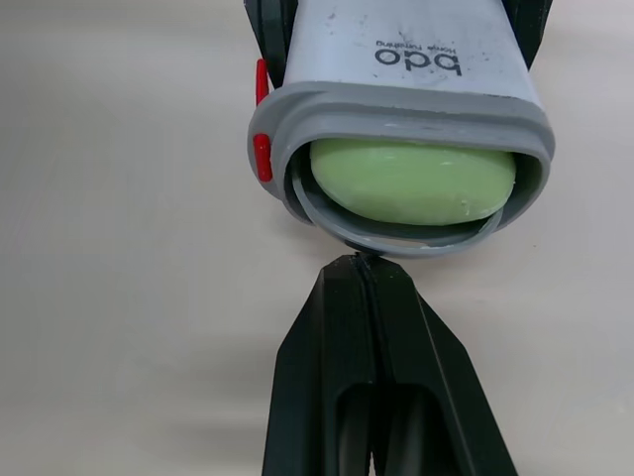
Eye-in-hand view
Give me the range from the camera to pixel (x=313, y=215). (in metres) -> About 0.095 metres
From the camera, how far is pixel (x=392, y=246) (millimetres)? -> About 90 millimetres
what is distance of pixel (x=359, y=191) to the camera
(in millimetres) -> About 87 millimetres
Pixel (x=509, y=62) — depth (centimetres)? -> About 9.1 centimetres
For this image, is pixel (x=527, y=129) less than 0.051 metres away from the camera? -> No
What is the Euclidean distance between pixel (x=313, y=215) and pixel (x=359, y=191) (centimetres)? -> About 1.4 centimetres
